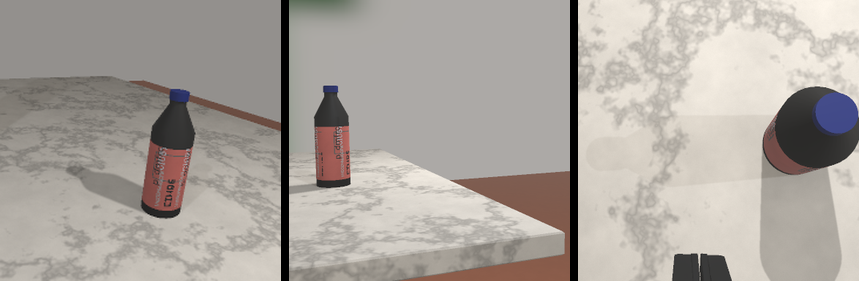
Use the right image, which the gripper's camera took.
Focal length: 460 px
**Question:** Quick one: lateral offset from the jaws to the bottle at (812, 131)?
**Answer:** right 0.099 metres

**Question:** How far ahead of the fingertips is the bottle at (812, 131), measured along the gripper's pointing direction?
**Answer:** 0.215 metres

